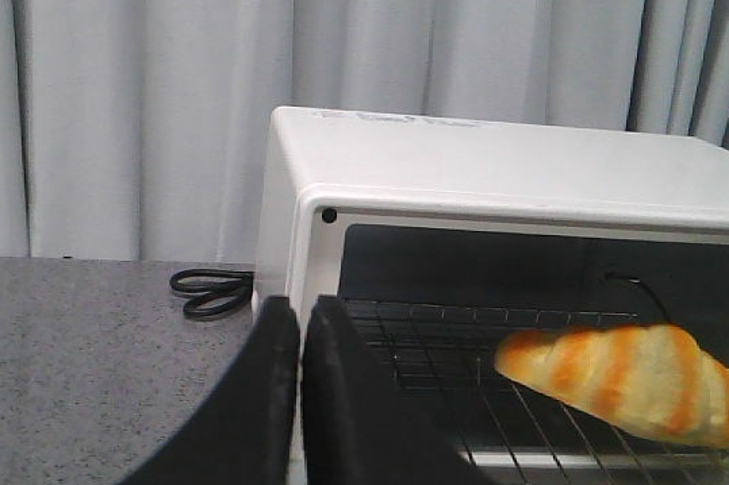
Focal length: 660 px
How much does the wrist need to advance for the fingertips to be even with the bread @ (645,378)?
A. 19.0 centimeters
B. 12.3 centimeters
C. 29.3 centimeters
A. 19.0 centimeters
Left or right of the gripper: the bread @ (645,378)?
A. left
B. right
B. right
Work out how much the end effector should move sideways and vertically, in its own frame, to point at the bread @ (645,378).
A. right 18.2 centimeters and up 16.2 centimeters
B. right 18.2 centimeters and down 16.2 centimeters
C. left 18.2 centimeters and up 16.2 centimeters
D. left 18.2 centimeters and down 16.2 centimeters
B. right 18.2 centimeters and down 16.2 centimeters
